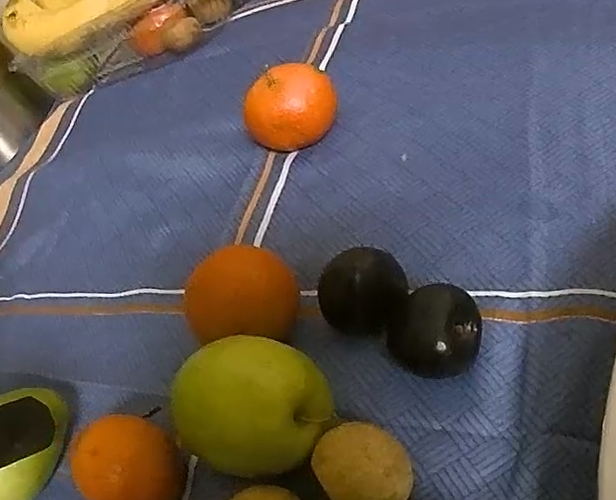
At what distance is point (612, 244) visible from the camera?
0.511 feet

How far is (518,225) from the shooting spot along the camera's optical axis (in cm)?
17.3

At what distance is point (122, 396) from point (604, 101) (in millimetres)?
212

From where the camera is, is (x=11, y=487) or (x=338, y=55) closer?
(x=11, y=487)

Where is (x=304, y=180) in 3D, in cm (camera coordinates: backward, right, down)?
(-22.7, -0.2, -2.8)

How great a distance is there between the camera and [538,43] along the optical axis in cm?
22.8

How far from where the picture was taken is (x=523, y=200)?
0.178 metres

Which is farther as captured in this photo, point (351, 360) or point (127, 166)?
point (127, 166)

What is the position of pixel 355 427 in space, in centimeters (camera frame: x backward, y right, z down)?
(-13.5, 1.1, 4.4)

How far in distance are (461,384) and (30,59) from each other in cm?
38.0

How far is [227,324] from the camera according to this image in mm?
167

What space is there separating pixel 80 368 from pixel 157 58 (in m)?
0.235

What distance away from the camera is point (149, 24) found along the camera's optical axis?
0.351 metres

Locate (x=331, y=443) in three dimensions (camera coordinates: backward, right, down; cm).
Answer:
(-13.3, 0.5, 4.7)

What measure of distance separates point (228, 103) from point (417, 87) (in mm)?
100

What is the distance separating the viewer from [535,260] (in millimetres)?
163

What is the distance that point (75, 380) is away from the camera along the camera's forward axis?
217 mm

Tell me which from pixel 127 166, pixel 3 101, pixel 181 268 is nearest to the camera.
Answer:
pixel 181 268

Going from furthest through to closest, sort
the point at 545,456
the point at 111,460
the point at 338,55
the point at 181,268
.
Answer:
1. the point at 338,55
2. the point at 181,268
3. the point at 111,460
4. the point at 545,456

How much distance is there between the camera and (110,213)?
0.275 metres

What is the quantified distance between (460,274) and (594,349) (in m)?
0.048

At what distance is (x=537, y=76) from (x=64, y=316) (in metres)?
0.228

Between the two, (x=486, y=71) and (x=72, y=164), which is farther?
(x=72, y=164)
